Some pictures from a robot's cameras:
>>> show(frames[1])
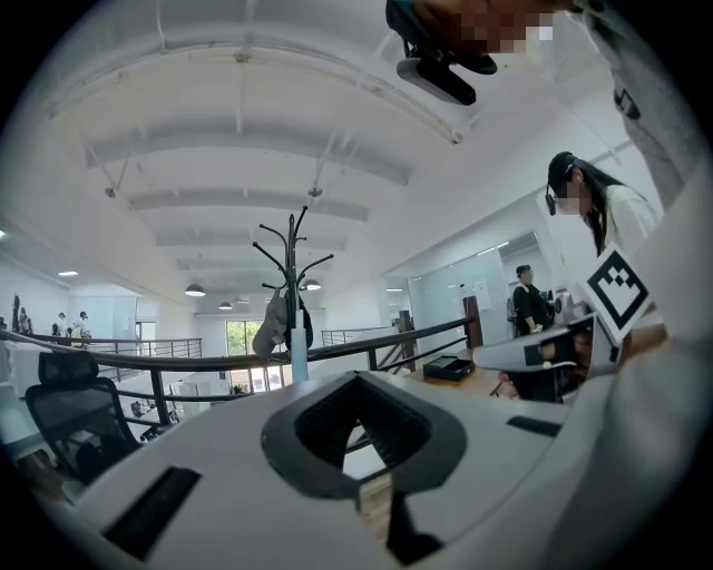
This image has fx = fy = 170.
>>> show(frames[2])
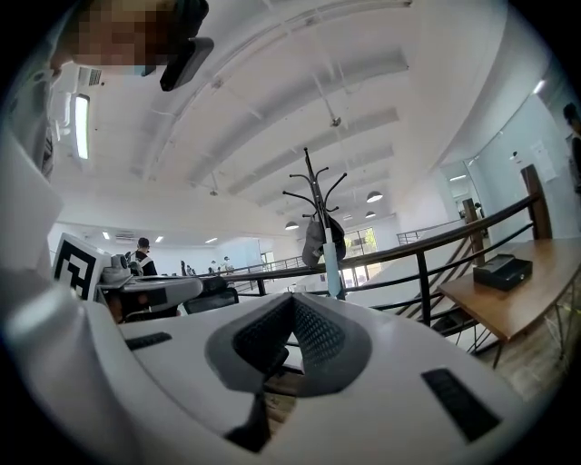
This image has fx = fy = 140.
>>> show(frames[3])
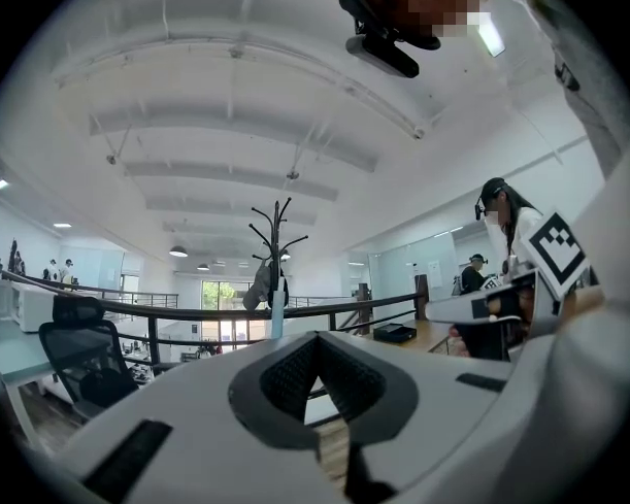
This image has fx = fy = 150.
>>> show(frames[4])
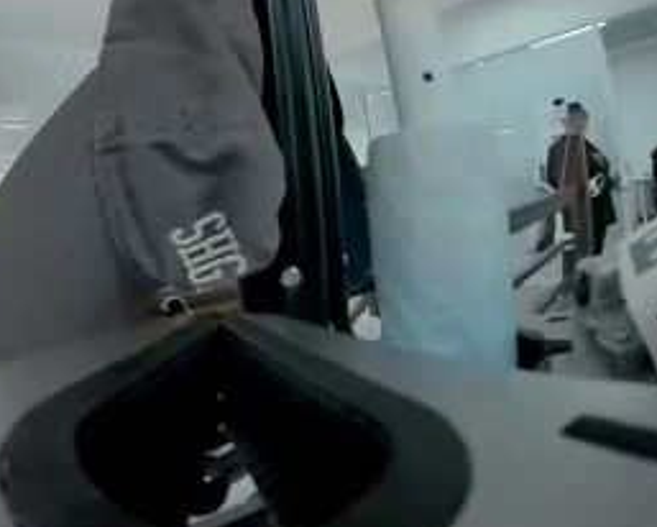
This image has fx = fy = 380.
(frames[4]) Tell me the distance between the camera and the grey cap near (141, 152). roughly 0.13 m
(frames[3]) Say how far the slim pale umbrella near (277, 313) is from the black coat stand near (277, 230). roughly 0.51 m
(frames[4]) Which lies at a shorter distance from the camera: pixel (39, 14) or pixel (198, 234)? pixel (198, 234)
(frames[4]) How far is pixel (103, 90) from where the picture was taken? roughly 0.12 m
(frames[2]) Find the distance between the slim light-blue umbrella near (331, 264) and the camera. roughly 0.67 m
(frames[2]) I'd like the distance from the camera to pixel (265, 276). roughly 1.32 m
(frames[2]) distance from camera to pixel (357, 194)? roughly 5.58 m
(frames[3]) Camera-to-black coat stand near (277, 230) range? roughly 0.98 m
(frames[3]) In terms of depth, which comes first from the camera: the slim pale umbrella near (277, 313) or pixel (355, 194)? the slim pale umbrella near (277, 313)
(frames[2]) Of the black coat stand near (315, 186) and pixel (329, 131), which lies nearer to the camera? the black coat stand near (315, 186)
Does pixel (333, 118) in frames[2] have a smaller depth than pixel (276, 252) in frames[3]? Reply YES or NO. NO
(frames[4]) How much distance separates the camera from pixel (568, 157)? roughly 2.06 m
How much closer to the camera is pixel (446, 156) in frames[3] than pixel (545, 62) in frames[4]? 1.81 m
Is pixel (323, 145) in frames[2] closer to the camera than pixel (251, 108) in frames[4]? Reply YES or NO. NO
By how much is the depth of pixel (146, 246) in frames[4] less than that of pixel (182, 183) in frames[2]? 3.20 m
